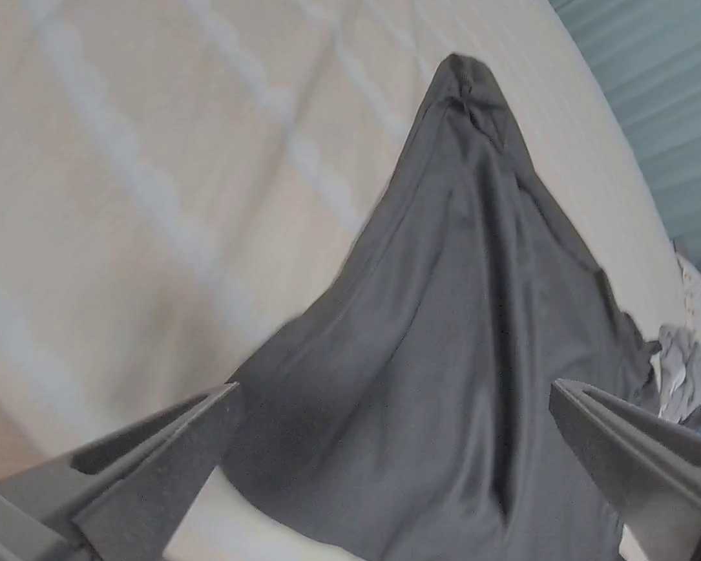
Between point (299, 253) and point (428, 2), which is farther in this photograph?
point (428, 2)

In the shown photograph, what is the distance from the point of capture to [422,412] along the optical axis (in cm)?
17.1

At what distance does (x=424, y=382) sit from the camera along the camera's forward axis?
0.175 m

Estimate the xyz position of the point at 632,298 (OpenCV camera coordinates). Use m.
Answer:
(0.476, 0.049, 0.456)

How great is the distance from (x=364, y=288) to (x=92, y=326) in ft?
0.378

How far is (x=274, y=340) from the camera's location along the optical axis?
13.7 cm

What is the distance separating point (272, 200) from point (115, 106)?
8.0 centimetres

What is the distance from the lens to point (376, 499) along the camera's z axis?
0.488 ft

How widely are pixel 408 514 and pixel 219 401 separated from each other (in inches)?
4.96

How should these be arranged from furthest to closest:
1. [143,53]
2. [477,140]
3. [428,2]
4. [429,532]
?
[428,2], [477,140], [429,532], [143,53]

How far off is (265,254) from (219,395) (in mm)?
68

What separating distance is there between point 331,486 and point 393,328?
80 millimetres

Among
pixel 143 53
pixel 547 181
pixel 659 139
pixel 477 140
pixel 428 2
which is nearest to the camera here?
pixel 143 53

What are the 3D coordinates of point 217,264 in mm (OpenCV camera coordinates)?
(-54, -6, 134)

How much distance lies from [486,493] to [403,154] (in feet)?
0.721

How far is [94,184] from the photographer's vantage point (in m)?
0.110

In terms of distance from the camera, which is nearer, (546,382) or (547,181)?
(546,382)

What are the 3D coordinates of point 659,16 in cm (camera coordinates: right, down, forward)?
(118.2, -98.2, 69.3)

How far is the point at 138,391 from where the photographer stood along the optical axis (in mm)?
113

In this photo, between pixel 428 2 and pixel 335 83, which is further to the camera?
pixel 428 2

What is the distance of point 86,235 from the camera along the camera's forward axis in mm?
108

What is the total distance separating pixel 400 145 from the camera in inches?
7.91

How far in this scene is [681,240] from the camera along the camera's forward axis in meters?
1.218
